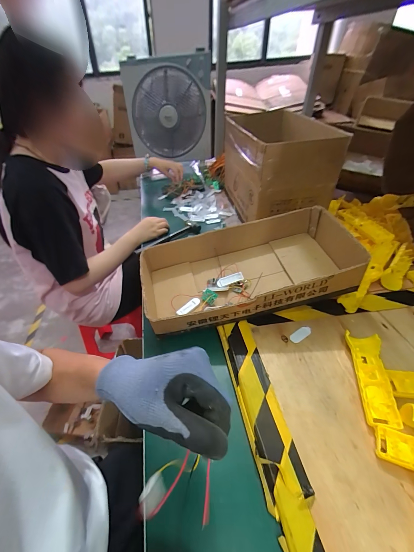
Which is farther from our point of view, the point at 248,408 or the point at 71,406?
the point at 71,406

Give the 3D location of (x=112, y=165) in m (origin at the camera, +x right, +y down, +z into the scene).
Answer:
(-0.390, -0.441, 1.057)

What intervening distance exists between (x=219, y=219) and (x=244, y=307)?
502 mm

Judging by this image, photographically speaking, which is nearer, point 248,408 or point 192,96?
point 248,408

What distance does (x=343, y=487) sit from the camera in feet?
0.994

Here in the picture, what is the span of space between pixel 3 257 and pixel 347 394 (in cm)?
265.3

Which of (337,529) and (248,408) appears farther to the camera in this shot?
(248,408)

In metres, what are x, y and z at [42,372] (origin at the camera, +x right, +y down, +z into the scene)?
(-0.221, 0.129, 0.309)

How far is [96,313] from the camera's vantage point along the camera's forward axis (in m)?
0.836

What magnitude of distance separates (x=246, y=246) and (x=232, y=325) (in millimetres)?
233

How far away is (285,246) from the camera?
647 millimetres

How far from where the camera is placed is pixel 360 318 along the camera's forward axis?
53.2cm

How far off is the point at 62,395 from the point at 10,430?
96 millimetres

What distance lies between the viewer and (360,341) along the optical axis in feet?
1.549

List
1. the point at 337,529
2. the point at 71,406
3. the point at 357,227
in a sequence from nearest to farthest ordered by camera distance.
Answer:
the point at 337,529
the point at 357,227
the point at 71,406

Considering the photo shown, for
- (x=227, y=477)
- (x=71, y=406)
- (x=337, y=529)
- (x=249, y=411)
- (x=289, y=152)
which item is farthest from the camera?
(x=71, y=406)

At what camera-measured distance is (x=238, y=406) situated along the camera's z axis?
0.392m

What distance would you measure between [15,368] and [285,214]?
592 mm

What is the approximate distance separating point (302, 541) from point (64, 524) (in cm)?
27.2

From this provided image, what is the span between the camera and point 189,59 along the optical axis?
1.061m

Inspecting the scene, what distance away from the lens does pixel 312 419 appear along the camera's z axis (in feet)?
1.212

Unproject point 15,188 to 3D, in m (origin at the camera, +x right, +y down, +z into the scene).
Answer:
(-0.483, -0.216, 0.625)

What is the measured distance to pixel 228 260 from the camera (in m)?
0.669
